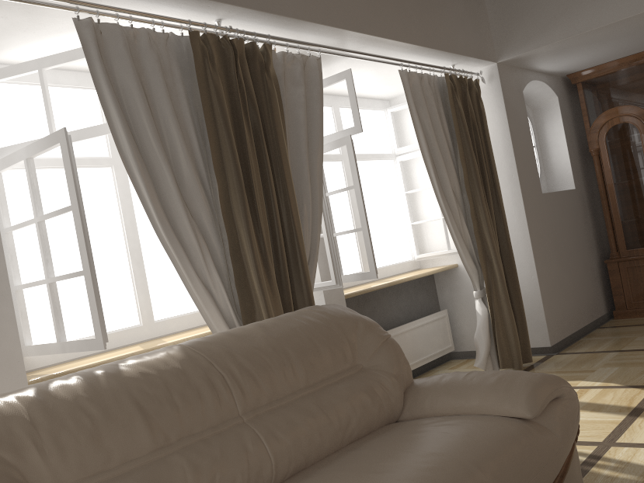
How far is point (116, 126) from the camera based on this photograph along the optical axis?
279 cm

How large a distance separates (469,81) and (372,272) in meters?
1.87

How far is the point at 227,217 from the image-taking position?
10.2 ft

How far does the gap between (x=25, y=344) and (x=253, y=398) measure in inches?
62.1

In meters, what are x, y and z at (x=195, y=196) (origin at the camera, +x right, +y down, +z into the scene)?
(-0.56, -0.20, 3.06)

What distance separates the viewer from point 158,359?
2.04 m

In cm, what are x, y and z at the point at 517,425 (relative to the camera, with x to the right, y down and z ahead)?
(62, 58, 219)

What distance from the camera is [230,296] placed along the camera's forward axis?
3183 mm

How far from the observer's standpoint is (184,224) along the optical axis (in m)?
2.97

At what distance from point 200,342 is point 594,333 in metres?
4.59

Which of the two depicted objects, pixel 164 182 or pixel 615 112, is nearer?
pixel 164 182

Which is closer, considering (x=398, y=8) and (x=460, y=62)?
(x=398, y=8)

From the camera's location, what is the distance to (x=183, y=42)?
314 cm

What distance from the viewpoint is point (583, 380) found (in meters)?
4.39

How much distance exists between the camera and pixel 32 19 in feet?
9.53

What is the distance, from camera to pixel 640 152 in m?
6.17

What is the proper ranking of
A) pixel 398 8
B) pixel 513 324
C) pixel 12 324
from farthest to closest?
1. pixel 513 324
2. pixel 398 8
3. pixel 12 324

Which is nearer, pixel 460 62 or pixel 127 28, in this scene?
pixel 127 28

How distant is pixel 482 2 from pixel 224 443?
4454mm

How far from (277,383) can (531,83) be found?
15.3 feet

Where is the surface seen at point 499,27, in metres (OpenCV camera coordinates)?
(1.37, -1.65, 5.35)

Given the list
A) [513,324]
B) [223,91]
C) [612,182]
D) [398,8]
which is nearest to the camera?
[223,91]

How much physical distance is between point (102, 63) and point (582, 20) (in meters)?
3.62
